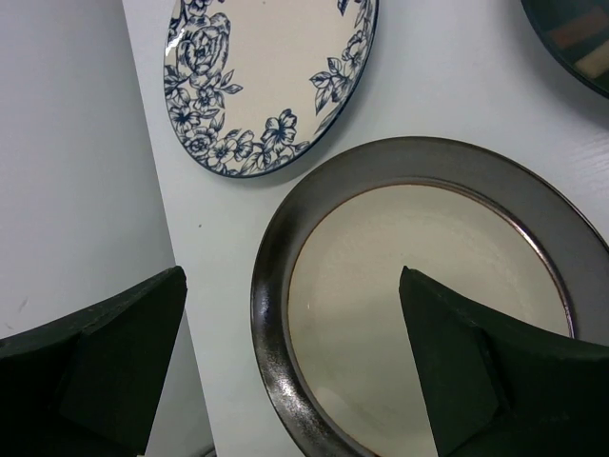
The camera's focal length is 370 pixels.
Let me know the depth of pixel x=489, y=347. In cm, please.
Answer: 7.7
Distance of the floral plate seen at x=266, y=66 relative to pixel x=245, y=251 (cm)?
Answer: 15.5
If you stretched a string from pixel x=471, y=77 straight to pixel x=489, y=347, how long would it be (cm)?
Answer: 19.2
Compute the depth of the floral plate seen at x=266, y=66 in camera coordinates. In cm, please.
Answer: 30.0
